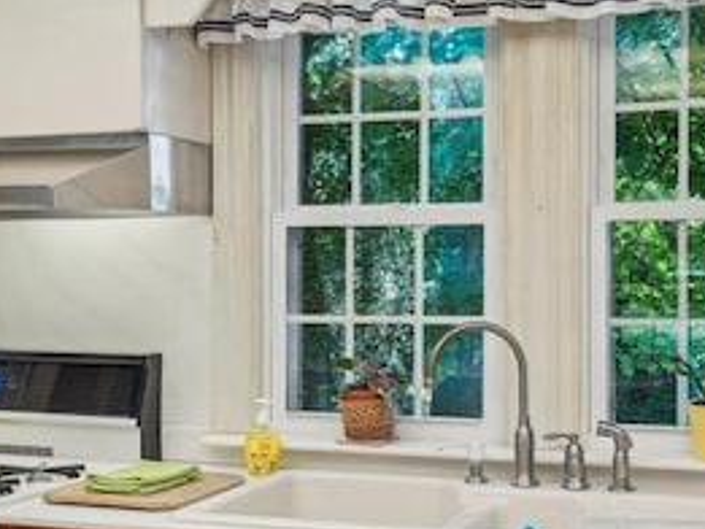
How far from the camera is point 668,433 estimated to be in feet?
8.35

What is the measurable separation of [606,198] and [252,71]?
3.15 ft

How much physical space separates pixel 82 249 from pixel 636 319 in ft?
4.81

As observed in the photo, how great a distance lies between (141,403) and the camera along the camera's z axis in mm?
2840

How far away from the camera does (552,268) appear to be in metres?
2.59

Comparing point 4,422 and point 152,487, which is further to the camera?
point 4,422

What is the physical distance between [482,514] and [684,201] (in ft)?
2.86

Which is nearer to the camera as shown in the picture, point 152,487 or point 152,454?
point 152,487

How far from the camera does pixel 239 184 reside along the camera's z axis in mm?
2857

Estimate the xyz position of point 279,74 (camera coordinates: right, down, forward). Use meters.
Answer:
(-0.19, -0.50, 2.92)

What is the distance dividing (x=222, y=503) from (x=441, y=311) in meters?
0.76

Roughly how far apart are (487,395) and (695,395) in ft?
1.61

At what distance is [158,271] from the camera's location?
293cm

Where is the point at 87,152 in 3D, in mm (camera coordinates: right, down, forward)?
(-642, -272, 2726)

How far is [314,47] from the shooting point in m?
2.94

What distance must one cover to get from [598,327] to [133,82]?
1.25 m

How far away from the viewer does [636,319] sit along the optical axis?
2605mm

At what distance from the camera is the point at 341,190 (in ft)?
9.51

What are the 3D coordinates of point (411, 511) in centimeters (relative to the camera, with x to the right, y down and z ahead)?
(14, 58, 256)

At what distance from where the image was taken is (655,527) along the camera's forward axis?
2.35 m
